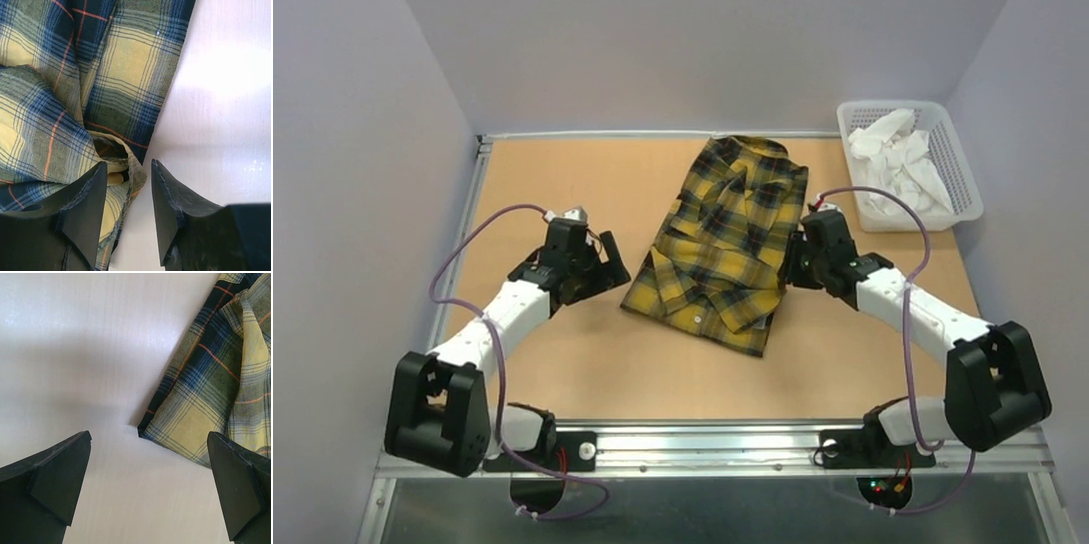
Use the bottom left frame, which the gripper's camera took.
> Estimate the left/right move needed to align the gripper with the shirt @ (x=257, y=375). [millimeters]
Around 93 mm to the right.
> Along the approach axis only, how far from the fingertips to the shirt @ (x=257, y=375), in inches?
That'd be 2.5 in.
